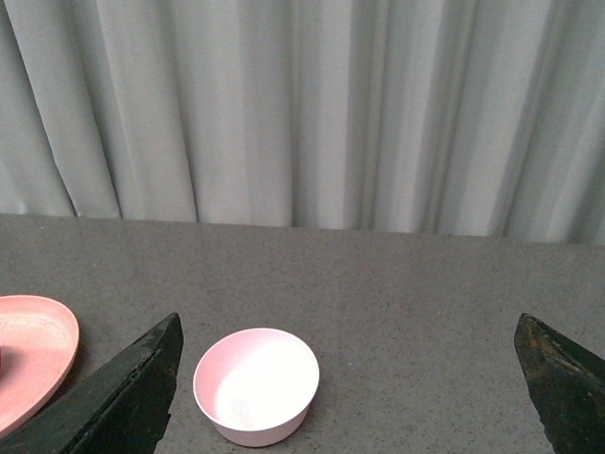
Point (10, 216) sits 30 inches from the camera.
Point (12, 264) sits 25 inches from the camera.
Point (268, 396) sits 17 inches from the camera.
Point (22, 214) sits 31 inches from the camera.
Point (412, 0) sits 23 inches from the camera.
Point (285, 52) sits 24 inches from the camera.
